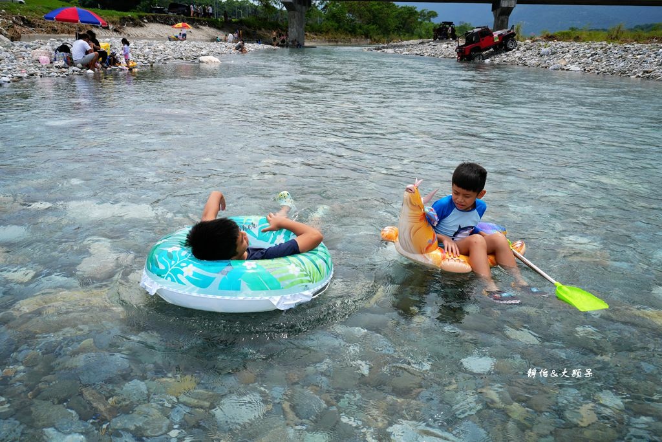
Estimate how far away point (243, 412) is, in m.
2.62
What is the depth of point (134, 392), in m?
2.72
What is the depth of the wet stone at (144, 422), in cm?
251.4
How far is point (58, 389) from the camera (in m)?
2.69
